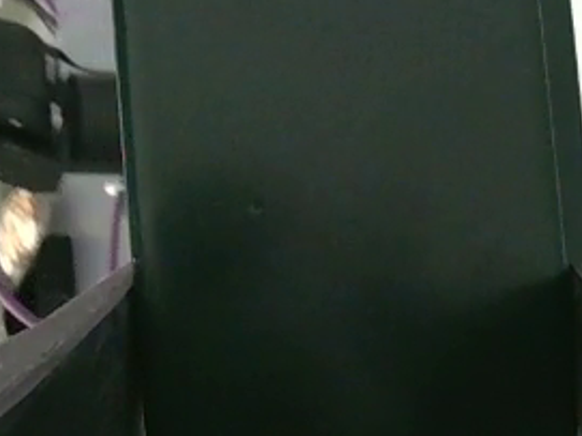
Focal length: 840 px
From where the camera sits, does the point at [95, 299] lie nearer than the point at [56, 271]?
yes
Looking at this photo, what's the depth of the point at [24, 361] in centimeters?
10.3 centimetres
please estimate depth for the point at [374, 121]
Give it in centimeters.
13.1 centimetres
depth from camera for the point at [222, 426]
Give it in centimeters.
12.9 centimetres
